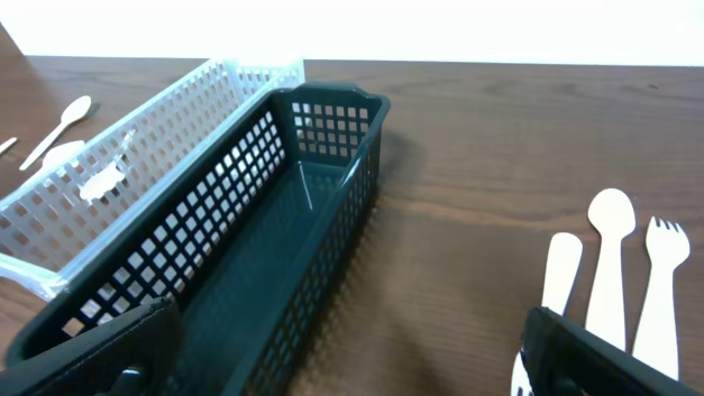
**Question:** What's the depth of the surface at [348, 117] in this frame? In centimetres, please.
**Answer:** 35.2 centimetres.

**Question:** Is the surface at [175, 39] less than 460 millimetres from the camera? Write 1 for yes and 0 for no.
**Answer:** 0

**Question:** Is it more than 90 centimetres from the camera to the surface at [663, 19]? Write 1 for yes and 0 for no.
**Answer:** 0

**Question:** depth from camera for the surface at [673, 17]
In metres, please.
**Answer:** 0.459 metres.

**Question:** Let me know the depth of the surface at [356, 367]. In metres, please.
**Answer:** 0.240 metres.

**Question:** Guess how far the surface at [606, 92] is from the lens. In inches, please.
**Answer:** 18.0 inches.

